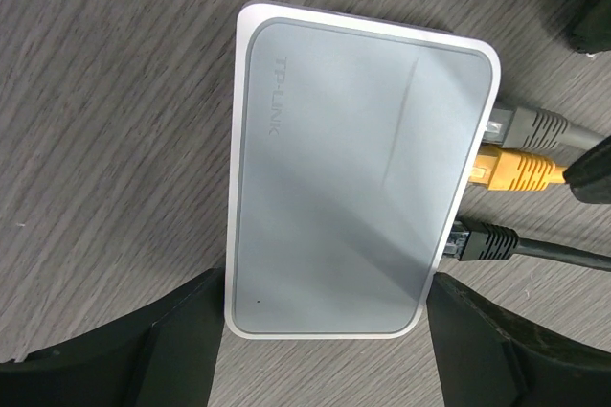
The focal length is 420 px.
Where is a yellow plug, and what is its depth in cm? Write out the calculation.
Location: (510, 169)
Endpoints: (514, 190), (522, 152)
Size in pixels = √((522 − 514)² + (190 − 152)²) = 39 px
Physical size ≈ 1.2 cm
Depth = focal length × physical size ÷ size in pixels = 420 × 1.2 ÷ 39 = 12.9 cm
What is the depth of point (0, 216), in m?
0.13
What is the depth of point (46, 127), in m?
0.12
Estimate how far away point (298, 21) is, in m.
0.09
